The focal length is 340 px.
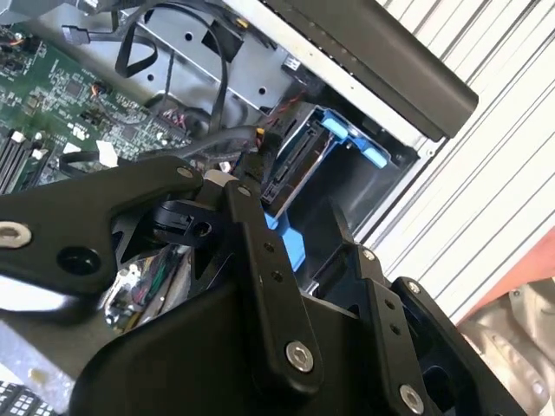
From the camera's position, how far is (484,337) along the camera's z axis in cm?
62.6

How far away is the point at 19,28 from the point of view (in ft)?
0.93

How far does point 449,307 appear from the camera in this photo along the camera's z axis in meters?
0.46

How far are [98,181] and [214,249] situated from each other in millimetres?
41

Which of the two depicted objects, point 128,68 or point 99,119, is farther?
point 99,119

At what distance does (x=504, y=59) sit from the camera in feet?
1.15

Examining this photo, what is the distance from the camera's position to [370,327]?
86 mm

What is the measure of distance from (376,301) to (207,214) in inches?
2.17

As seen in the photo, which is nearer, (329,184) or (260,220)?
(260,220)

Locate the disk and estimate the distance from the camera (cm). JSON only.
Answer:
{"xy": [291, 168], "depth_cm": 21.6}

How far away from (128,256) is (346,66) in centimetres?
14.6

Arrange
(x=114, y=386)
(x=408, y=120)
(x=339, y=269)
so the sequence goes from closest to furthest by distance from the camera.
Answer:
(x=114, y=386)
(x=339, y=269)
(x=408, y=120)

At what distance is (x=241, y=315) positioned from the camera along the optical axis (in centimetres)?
7.5

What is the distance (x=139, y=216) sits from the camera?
9.2 centimetres

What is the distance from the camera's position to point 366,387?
0.241 ft

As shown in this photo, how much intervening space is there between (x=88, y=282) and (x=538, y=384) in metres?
0.69

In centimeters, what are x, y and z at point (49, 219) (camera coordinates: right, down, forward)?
(-4.5, 0.2, 6.7)

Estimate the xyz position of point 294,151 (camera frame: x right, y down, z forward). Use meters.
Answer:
(0.011, -0.035, 0.213)
